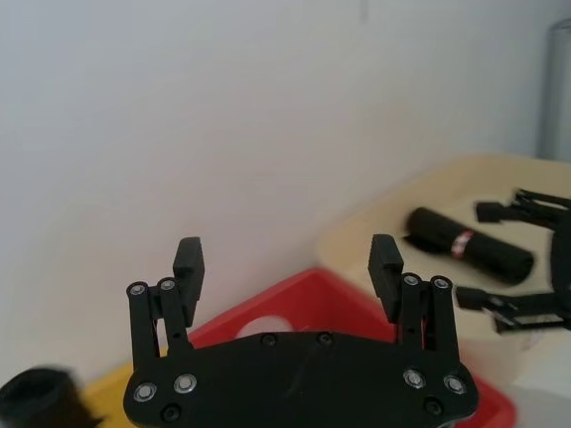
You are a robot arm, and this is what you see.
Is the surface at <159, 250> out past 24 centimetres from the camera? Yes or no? Yes.
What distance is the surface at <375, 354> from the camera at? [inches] About 4.4 inches.
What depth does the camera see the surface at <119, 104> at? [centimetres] About 36.4 centimetres.
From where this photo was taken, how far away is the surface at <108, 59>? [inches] About 13.5 inches.
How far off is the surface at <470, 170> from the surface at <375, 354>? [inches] About 24.1 inches.
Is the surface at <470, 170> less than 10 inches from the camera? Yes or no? No.
